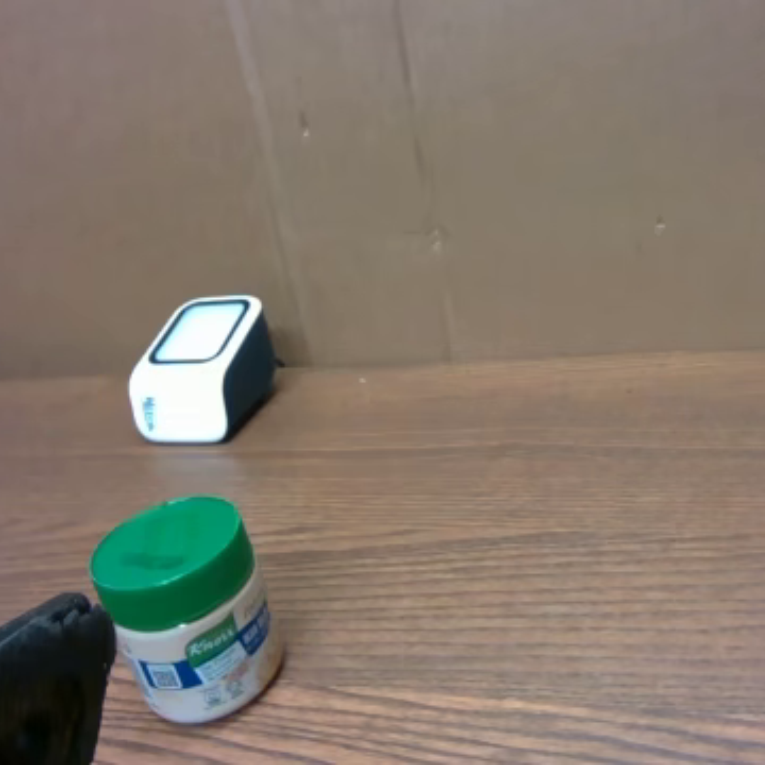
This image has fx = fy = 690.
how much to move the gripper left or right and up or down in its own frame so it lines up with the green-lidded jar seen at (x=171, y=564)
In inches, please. 4.9in to the left / 4.7in down
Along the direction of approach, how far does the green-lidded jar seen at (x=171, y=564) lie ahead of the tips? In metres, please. 0.159m
